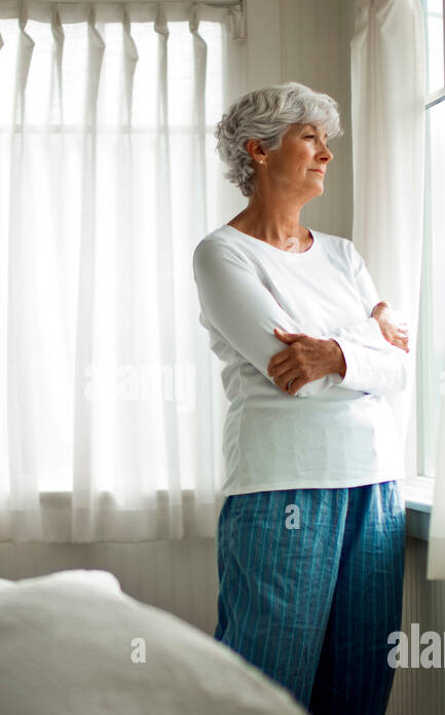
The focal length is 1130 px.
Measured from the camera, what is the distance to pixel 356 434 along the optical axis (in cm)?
221

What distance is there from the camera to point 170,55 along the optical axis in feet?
10.3

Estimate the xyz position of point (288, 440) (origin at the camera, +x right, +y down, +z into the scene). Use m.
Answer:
(0.12, 0.16, 2.17)

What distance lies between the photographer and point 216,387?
10.0 feet

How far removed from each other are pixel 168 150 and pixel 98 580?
196cm

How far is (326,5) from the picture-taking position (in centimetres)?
316

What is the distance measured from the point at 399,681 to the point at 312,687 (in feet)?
1.32

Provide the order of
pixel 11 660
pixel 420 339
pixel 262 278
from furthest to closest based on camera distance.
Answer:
pixel 420 339
pixel 262 278
pixel 11 660

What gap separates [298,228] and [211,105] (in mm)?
860

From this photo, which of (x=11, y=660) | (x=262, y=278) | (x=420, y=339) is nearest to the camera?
(x=11, y=660)

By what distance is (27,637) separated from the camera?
1103 mm

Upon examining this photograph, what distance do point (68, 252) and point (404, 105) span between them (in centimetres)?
97

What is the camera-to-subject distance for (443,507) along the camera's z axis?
2.21m

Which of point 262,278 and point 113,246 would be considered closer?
point 262,278

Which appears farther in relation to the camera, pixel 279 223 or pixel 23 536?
pixel 23 536

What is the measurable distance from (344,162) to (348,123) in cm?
11

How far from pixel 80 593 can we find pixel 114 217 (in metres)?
2.02

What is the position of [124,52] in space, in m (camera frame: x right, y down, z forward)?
(-0.27, -0.82, 3.10)

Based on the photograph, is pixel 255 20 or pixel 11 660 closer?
pixel 11 660

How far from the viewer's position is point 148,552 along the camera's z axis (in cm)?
302

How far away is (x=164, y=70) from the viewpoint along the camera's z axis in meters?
3.11

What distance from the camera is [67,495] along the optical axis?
3.00 metres

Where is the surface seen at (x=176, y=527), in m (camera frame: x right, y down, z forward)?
(-0.12, 0.45, 3.00)
